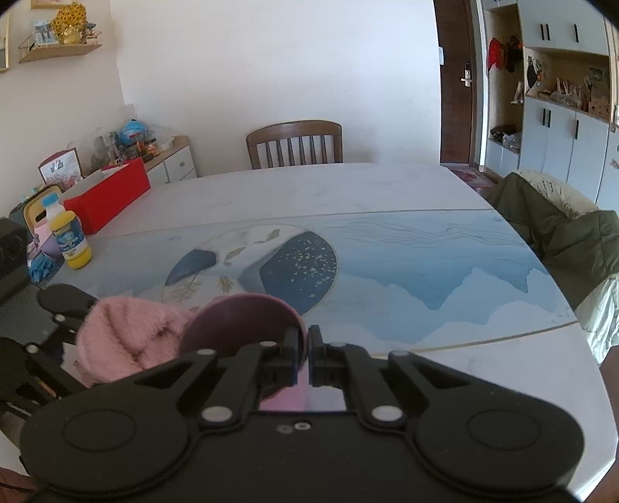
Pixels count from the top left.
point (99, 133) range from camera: 101 centimetres
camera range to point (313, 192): 58 centimetres
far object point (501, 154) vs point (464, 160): Point (464, 160)
